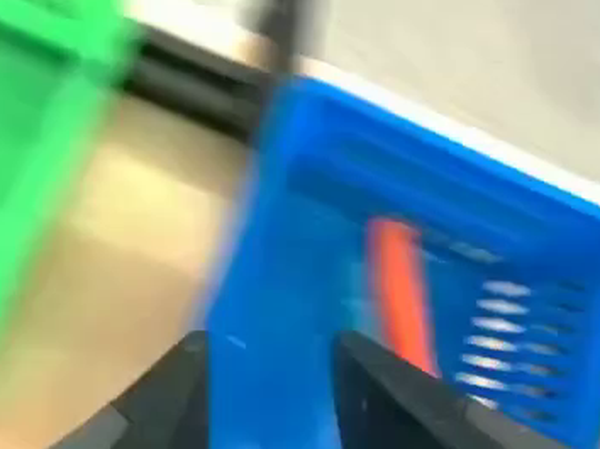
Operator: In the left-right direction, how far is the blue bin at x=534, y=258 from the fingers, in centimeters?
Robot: 9.2cm right
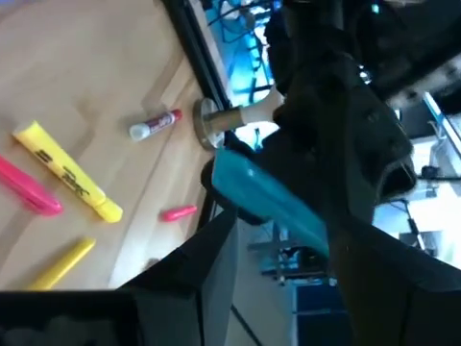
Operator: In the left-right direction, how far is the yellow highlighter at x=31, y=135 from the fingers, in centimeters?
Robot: 18.0cm left
